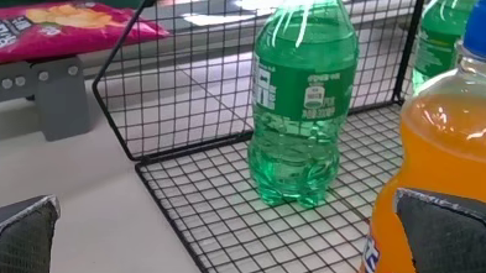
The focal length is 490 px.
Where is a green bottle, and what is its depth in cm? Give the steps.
Pixel: (306, 45)
Endpoints: (254, 70), (353, 76)
Size in the image = √((353 - 254)² + (76 - 70)²) = 99 px
True size ≈ 6.2 cm
Depth = focal length · true size / size in the image = 490 · 6.2 / 99 = 30.7 cm
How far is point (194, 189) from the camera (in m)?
0.373
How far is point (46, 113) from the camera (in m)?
0.432
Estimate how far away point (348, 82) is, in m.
0.310
